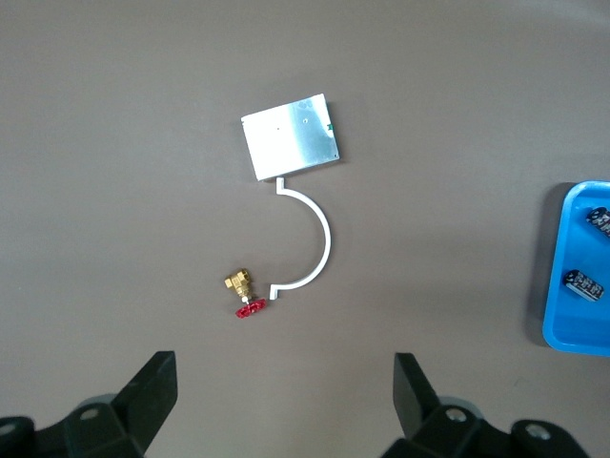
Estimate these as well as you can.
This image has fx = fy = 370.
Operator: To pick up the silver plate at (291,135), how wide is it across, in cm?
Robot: 13.1 centimeters.
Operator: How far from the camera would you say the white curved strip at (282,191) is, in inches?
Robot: 22.9 inches.
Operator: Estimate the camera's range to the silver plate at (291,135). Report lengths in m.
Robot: 0.557 meters.
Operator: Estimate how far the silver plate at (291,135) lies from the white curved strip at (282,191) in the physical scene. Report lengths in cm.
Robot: 8.6 centimeters.
